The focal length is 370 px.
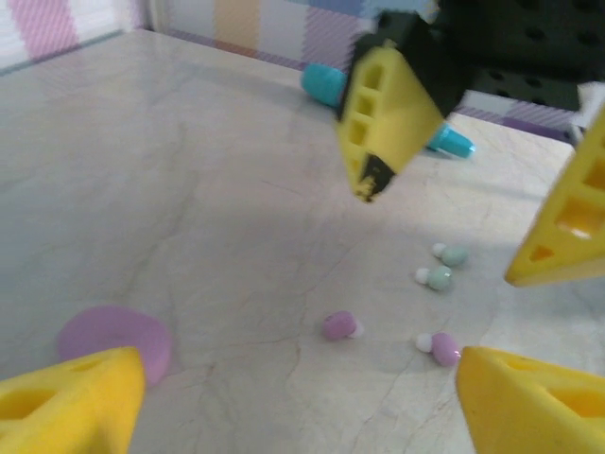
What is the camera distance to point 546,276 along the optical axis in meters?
0.12

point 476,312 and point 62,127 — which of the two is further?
point 62,127

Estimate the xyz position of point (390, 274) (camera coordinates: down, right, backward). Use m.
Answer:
(0.037, 0.074, -0.294)

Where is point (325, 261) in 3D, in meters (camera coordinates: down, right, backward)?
(0.026, 0.023, -0.296)

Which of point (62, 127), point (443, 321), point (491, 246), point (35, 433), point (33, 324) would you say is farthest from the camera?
point (62, 127)

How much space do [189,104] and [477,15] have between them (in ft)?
1.25

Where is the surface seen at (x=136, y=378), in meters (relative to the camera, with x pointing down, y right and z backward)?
(0.035, -0.037, -0.086)

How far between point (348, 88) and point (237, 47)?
0.60 metres

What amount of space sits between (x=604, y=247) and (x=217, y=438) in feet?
0.62

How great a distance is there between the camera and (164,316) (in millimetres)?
243

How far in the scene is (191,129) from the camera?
418 millimetres

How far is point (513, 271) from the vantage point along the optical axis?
11.9 centimetres

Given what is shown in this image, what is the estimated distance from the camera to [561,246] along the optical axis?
109mm

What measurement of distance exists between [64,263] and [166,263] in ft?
0.23

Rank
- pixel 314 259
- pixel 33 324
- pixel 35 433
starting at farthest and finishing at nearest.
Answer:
pixel 314 259
pixel 33 324
pixel 35 433

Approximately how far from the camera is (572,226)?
0.11 m

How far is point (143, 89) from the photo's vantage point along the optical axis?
1.558ft

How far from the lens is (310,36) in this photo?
62.5 centimetres

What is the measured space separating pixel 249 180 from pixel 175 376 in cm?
19.9

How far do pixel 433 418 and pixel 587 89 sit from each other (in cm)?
18.4

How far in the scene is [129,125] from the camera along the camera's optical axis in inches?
16.10

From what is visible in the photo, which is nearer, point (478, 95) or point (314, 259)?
point (314, 259)

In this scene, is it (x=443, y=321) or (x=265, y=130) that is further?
(x=265, y=130)
